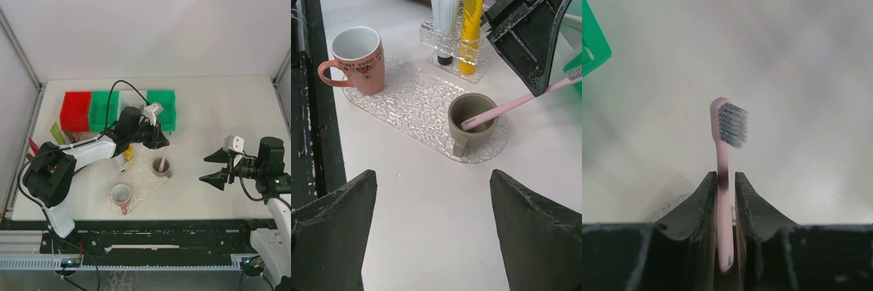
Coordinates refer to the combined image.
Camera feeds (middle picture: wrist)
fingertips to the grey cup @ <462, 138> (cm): 18.7
